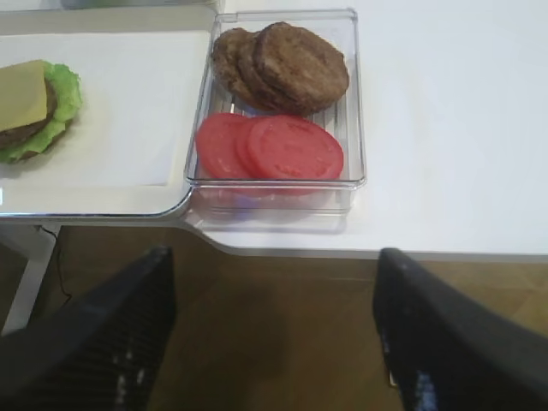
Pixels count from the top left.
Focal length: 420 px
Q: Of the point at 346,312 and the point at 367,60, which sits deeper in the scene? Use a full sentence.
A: Comparing the point at 346,312 with the point at 367,60, the object at greater depth is the point at 346,312.
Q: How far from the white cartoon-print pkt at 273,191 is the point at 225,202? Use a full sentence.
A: There isn't a white cartoon-print pkt in this view.
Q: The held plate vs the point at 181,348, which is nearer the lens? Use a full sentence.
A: No held plate in view, so I can't say.
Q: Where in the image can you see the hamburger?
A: 29,110
